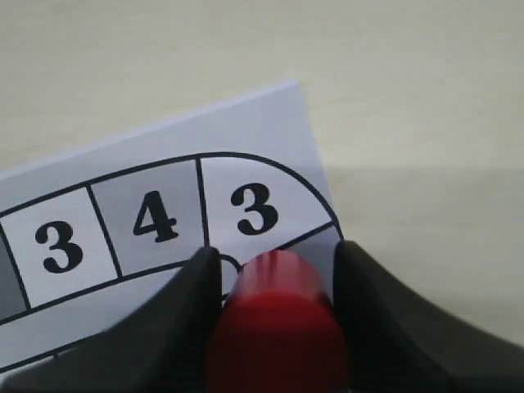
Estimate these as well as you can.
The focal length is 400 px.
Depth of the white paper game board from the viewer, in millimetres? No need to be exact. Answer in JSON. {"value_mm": 182}
